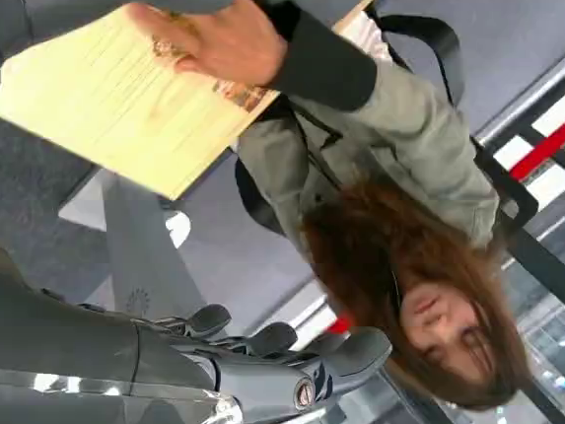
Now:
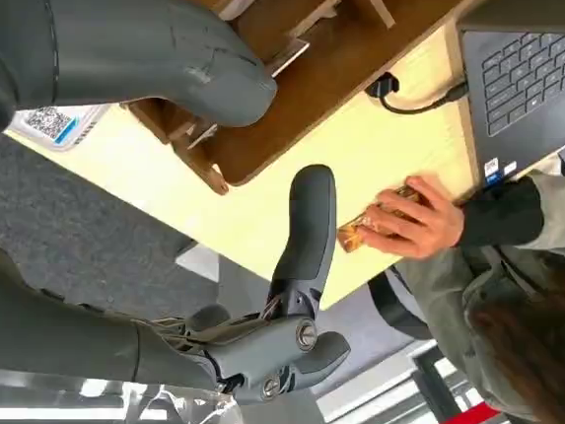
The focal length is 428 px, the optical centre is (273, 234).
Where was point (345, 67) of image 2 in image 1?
out of view
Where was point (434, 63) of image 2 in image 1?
out of view
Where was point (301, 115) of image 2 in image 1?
out of view
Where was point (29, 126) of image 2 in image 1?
out of view
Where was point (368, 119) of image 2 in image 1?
out of view
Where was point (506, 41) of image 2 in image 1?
out of view
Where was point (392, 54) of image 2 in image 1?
out of view
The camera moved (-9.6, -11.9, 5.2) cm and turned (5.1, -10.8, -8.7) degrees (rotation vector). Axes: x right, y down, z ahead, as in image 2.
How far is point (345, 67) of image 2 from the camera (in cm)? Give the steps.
In image 1: out of view, so can't triangulate
Depth ~ 18.6 cm
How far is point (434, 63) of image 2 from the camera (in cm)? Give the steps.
In image 1: out of view, so can't triangulate
Depth ~ 36.7 cm
